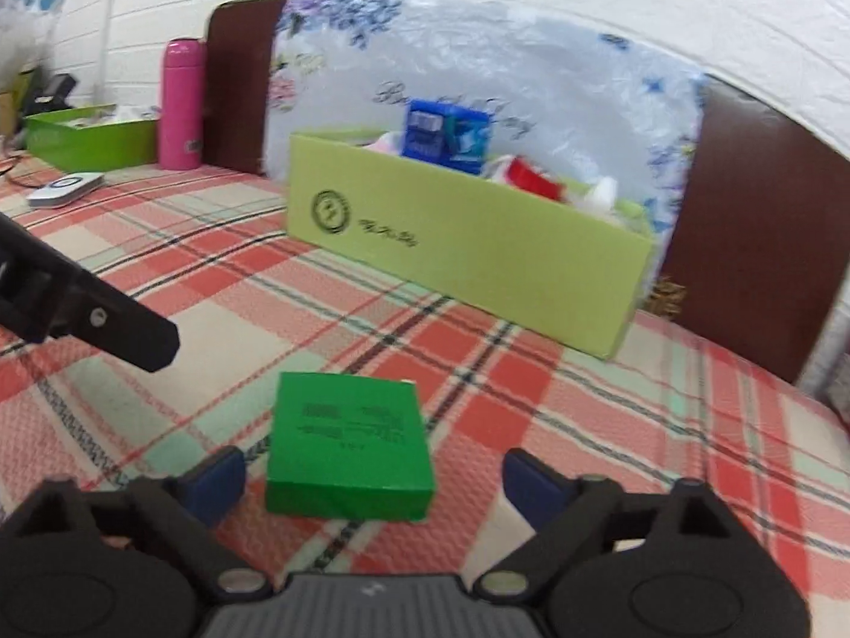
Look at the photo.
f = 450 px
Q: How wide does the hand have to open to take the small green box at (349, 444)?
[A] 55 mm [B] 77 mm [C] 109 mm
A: [A]
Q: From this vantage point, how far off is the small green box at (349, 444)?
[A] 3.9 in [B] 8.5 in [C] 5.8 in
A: [C]
